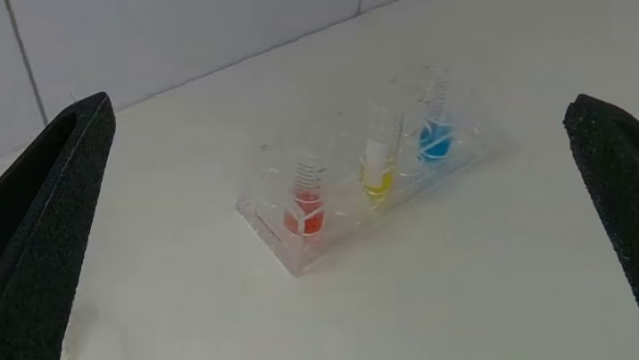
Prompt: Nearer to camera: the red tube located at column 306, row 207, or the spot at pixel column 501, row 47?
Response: red tube located at column 306, row 207

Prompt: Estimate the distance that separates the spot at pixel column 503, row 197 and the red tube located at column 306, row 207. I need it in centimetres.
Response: 21

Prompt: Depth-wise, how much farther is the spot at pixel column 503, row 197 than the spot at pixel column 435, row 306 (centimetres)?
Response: 8

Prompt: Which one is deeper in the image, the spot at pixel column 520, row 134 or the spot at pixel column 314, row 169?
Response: spot at pixel column 520, row 134

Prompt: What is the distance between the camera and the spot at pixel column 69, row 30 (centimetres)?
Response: 48

